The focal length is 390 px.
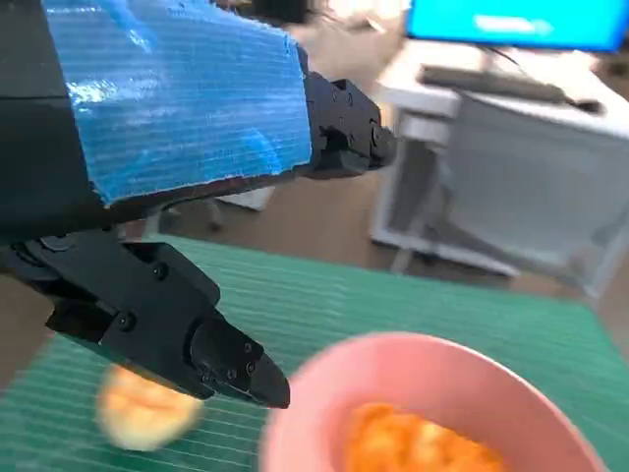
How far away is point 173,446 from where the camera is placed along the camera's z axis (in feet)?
0.98

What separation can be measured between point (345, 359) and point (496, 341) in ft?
0.74

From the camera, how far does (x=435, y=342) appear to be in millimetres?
295

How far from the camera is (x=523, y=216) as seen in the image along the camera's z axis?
93.2 cm

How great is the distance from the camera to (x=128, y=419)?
276mm

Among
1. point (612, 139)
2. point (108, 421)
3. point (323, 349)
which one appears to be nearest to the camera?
point (108, 421)

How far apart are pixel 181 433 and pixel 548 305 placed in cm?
44.4

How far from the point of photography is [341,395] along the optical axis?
290 millimetres

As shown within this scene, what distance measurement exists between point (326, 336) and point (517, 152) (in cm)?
70.0

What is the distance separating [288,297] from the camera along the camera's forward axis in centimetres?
44.9

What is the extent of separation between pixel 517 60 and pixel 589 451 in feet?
4.33

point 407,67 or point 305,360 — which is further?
point 407,67

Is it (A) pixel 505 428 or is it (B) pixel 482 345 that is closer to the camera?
(A) pixel 505 428

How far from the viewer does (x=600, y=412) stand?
364mm

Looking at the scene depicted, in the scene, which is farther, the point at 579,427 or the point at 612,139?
the point at 612,139

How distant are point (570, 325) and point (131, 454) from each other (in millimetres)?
478

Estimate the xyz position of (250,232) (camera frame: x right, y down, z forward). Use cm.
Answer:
(-26.3, -2.4, 161.5)

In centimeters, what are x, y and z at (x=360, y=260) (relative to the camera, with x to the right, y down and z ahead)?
(18.6, 8.6, 152.9)

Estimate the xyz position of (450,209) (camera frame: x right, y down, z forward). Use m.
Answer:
(0.363, -0.075, 1.016)

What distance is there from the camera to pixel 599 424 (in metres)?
0.35

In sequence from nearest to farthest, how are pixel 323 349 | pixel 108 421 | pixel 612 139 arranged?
1. pixel 108 421
2. pixel 323 349
3. pixel 612 139

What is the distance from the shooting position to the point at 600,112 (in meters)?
1.01

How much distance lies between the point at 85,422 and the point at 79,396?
2.7 centimetres
